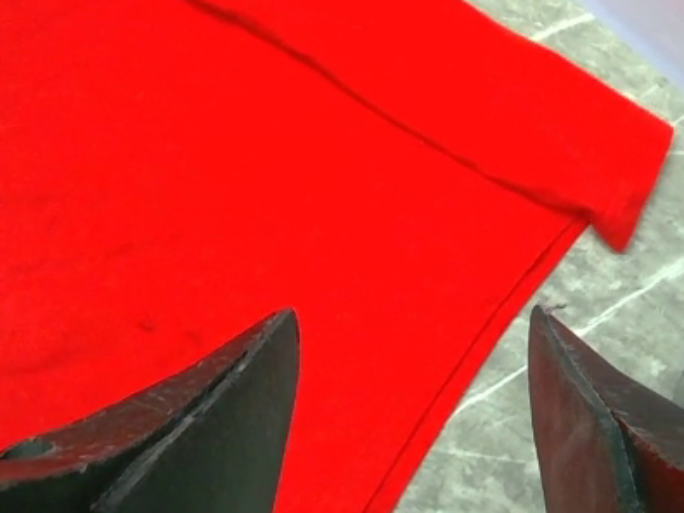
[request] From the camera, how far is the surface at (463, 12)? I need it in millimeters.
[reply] approximately 361 millimeters
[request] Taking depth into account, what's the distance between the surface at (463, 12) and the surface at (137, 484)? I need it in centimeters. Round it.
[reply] approximately 34 centimeters
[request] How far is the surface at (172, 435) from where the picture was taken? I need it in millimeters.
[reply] approximately 86 millimeters
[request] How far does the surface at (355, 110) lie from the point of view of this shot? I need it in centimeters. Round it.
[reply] approximately 36 centimeters
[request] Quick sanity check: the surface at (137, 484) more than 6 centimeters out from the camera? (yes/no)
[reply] yes
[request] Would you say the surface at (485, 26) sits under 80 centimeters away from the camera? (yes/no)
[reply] yes
